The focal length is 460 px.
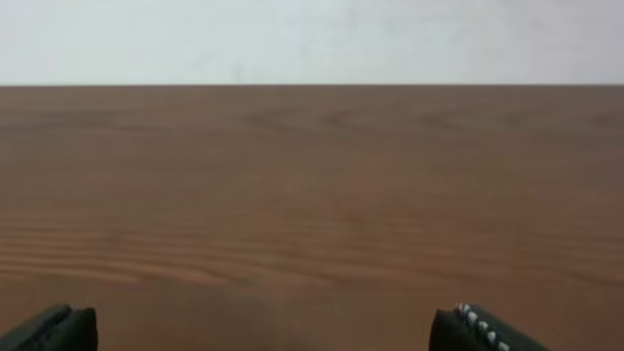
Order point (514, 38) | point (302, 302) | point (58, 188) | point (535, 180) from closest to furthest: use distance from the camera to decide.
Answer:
point (302, 302), point (58, 188), point (535, 180), point (514, 38)

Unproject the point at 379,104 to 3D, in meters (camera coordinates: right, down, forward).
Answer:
(0.080, -0.087, 0.568)

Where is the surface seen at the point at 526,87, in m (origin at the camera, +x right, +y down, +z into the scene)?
(0.279, -0.116, 0.629)

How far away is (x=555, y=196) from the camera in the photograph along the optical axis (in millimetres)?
426

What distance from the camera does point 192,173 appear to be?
1.405 ft

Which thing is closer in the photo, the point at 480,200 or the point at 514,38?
the point at 480,200

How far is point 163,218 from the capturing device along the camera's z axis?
0.371 meters

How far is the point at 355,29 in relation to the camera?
573mm

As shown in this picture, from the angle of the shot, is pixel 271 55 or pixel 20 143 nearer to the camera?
pixel 20 143

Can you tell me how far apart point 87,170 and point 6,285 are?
0.147m

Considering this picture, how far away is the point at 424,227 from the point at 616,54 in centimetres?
43.1

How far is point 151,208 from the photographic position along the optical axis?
0.381m

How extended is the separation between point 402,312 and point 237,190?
179 millimetres

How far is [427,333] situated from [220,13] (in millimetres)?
430

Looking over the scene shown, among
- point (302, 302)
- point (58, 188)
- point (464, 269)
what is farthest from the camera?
point (58, 188)

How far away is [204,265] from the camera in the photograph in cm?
33.1

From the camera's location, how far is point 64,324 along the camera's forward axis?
0.282 ft

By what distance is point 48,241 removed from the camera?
341mm

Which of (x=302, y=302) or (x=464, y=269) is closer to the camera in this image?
(x=302, y=302)

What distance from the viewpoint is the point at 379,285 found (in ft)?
1.071

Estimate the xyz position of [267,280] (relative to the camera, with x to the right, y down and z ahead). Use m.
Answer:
(-0.032, 0.074, 0.322)

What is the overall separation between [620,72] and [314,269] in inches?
21.25

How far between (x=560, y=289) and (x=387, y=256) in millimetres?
117
